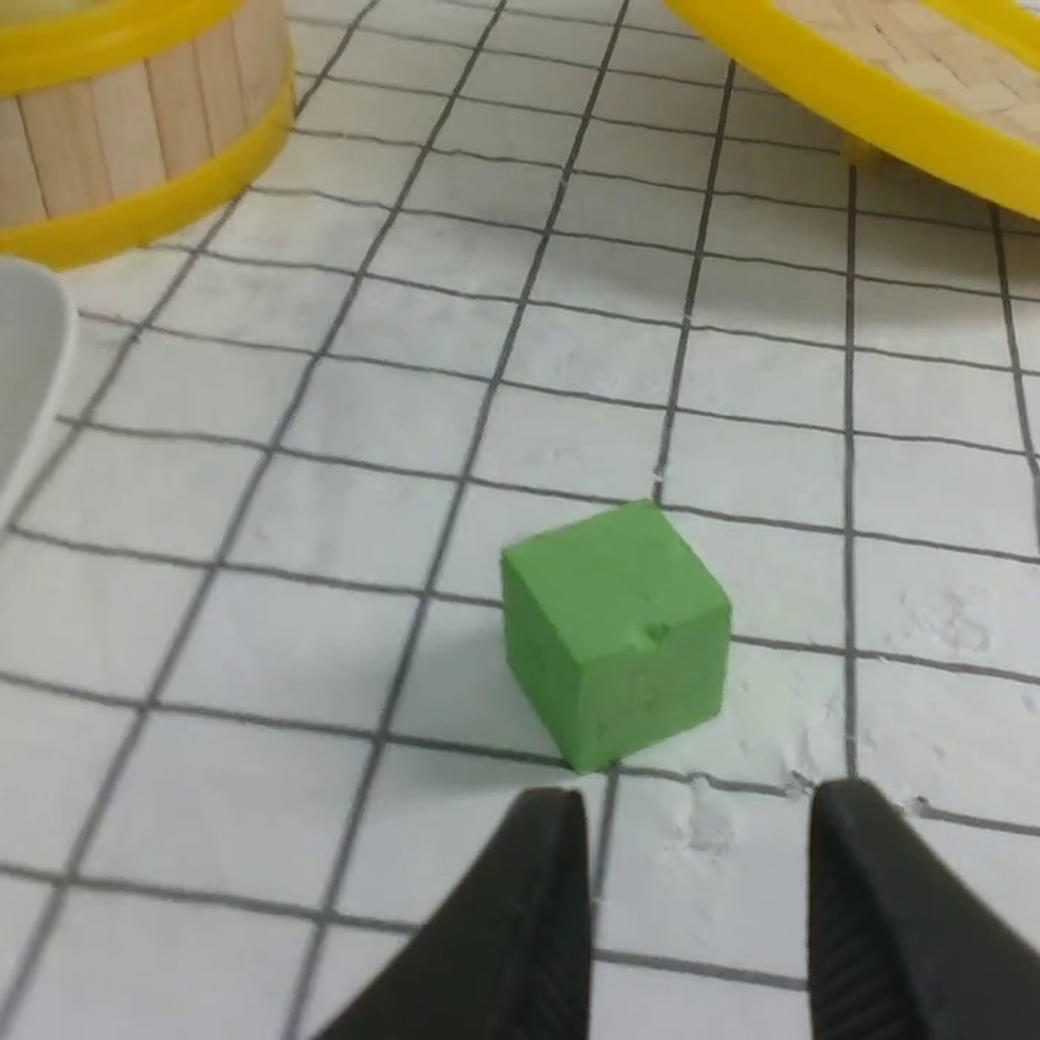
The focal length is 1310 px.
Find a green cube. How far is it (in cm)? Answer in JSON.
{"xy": [618, 604], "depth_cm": 24.9}
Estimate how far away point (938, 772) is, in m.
0.268
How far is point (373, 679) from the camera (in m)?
0.276
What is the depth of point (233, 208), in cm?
40.4
